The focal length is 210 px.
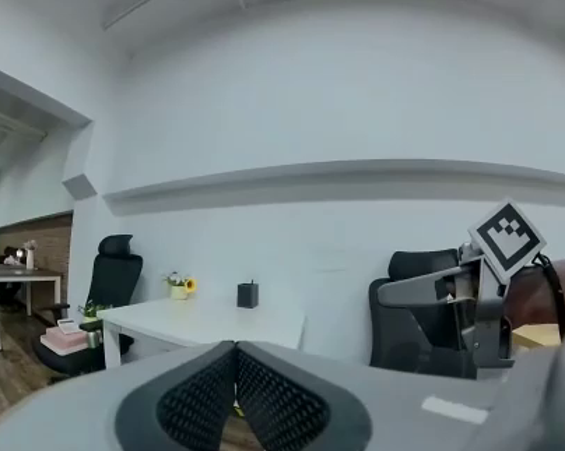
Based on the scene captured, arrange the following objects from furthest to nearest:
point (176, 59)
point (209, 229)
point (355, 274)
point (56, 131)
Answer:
point (56, 131)
point (176, 59)
point (209, 229)
point (355, 274)

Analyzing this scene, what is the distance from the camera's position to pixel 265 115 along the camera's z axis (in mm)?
1141

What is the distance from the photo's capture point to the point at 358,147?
1.027 m

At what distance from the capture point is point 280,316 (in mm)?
902

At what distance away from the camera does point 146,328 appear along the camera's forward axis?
56.7 cm

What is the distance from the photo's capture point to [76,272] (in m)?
1.195

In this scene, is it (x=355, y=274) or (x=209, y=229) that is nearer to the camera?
(x=355, y=274)

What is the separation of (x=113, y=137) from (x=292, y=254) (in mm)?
1740

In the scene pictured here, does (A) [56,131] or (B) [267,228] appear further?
(A) [56,131]

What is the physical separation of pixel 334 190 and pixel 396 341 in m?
0.783

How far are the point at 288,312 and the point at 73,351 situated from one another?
1191 millimetres

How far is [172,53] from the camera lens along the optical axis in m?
1.423

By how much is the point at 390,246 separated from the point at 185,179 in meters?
1.201

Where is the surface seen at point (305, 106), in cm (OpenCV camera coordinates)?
(14.5, -65.3, 111.3)

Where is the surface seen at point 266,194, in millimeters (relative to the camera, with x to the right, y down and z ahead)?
(-90, -179, 1219)

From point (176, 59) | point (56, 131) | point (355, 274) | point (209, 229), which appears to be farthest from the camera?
point (56, 131)

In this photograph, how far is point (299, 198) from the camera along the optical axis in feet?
3.886

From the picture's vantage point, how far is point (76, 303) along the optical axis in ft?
3.765

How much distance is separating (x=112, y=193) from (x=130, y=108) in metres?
0.790

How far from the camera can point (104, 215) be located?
130.0 cm

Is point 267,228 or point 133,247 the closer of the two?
point 267,228

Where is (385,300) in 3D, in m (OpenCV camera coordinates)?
(0.120, 0.084, 0.231)

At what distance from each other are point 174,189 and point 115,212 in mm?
655
